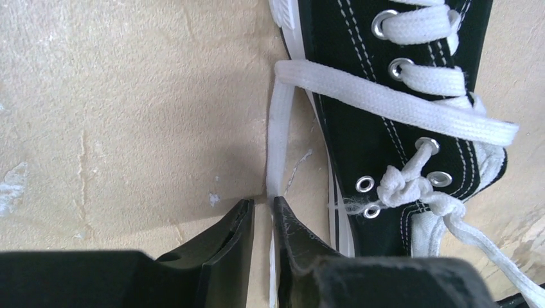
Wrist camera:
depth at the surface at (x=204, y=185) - 0.139 m
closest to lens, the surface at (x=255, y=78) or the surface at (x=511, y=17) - the surface at (x=255, y=78)
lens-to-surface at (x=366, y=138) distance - 0.113 m
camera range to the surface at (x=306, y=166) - 0.152 m
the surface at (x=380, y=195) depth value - 0.116 m
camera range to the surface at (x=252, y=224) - 0.150 m
